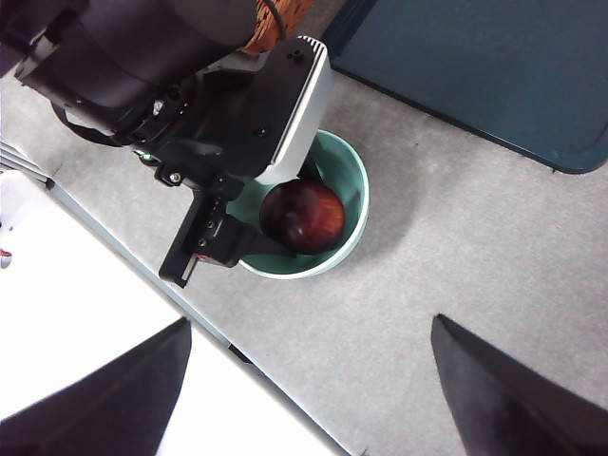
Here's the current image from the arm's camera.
(1) Verify: width of the plum at (305, 216) > 0.03 metres? True or false?
Solution: true
(2) Need depth of the bowl at (352, 180) from the camera. Tell me briefly.
Solution: Somewhere near 0.334 metres.
(3) How far does the dark mat at (475, 67) sit from the bowl at (352, 180)? Tell me briefly.
Solution: It comes to 0.143 metres.
(4) How far back from the lens is the dark mat at (475, 67)? Tell me briefly.
Solution: The depth is 0.357 metres.
